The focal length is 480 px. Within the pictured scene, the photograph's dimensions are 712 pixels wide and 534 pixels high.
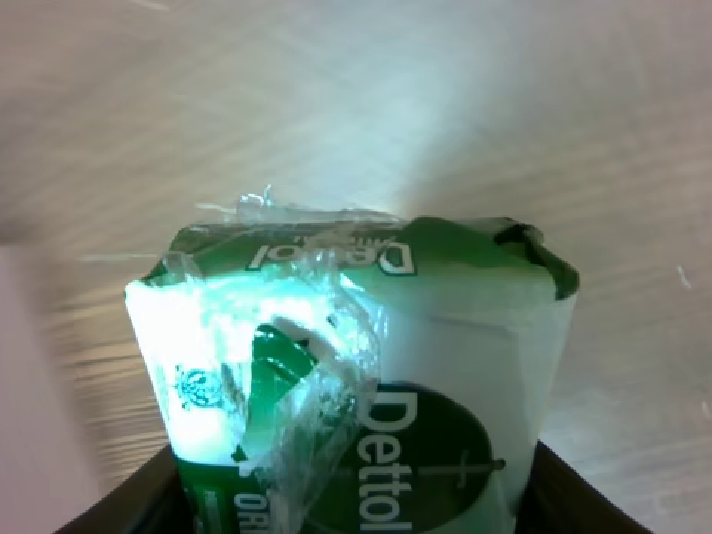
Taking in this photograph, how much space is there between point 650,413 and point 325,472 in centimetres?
24.7

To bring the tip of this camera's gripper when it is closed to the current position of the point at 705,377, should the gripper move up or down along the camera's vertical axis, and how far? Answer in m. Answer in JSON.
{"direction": "down", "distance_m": 0.021}

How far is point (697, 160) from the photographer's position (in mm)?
219

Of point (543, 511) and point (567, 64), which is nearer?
point (543, 511)

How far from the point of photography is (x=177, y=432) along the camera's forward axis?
61 millimetres

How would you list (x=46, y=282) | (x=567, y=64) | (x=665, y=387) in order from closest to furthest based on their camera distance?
(x=567, y=64), (x=665, y=387), (x=46, y=282)

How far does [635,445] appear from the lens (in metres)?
0.25

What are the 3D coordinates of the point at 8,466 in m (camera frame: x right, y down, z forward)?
(-0.165, 0.094, 0.226)

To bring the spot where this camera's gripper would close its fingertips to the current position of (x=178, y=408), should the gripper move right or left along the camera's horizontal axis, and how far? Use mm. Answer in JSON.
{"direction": "left", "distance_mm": 22}

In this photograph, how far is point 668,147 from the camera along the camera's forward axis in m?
0.22

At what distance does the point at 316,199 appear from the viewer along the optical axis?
0.25 metres

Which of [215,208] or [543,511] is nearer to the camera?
[543,511]

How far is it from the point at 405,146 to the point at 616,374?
15.8cm

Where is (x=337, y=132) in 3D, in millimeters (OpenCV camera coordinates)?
(-9, -67, 239)

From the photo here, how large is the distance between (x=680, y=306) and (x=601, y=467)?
9.5cm

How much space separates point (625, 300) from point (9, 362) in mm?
306

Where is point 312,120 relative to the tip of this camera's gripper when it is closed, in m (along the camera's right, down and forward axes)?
(-0.021, -0.107, 0.145)

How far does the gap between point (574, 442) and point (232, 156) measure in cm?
23.5

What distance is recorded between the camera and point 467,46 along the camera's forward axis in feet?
0.73

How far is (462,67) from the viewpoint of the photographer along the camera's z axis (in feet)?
0.74

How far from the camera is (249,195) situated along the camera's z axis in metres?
0.25

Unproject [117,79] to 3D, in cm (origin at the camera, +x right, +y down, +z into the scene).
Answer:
(-12.5, -9.8, 25.0)

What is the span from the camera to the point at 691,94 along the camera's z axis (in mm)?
213

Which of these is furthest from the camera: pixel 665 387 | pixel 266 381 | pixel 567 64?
pixel 665 387

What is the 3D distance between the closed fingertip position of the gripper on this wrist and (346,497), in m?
0.03

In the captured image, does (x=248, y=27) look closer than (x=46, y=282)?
Yes

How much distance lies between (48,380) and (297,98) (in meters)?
0.20
